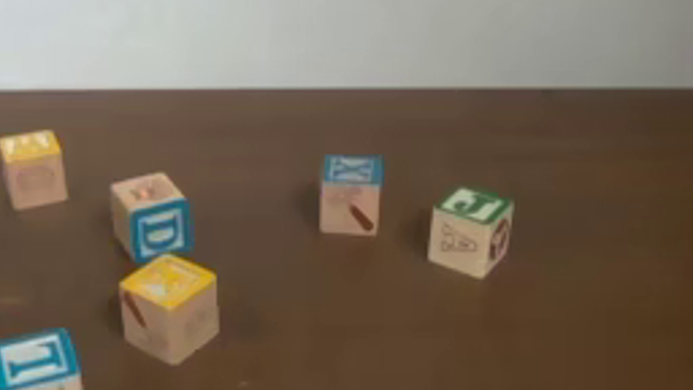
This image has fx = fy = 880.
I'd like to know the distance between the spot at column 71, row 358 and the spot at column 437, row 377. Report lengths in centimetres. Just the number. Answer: 14.8
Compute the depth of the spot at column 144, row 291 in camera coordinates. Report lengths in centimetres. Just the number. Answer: 36.0
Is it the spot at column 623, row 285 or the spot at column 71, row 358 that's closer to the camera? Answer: spot at column 71, row 358
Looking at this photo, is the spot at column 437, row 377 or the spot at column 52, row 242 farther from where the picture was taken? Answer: spot at column 52, row 242
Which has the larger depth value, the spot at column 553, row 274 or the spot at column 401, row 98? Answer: spot at column 401, row 98
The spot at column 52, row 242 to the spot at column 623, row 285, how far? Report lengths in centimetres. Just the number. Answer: 28.4
